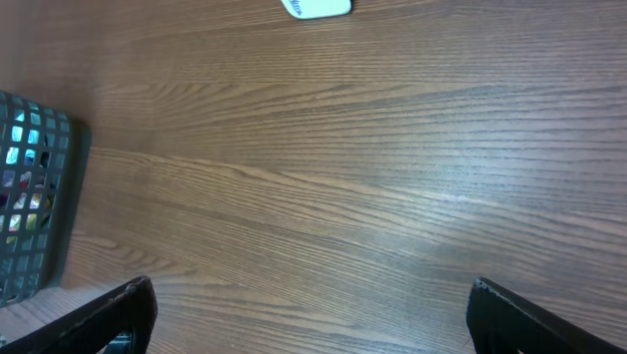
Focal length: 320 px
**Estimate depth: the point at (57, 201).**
Roughly 57.9 centimetres from the viewpoint.

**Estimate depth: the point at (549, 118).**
Roughly 31.5 centimetres from the viewpoint.

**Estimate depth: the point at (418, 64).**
Roughly 37.4 centimetres from the viewpoint.

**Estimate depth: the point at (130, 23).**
Roughly 60.6 centimetres from the viewpoint.

